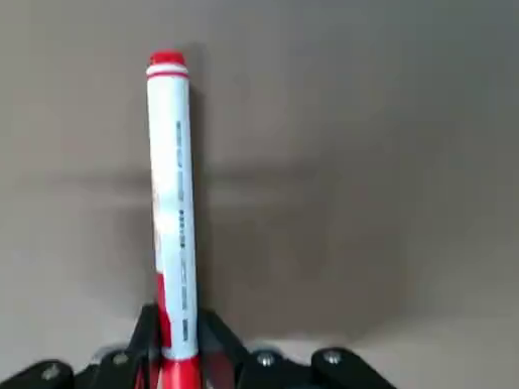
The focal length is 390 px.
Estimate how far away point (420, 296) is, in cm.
14.1
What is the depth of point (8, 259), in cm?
17.5
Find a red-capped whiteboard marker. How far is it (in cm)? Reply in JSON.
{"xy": [169, 130], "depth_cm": 13.7}
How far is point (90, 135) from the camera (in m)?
0.169
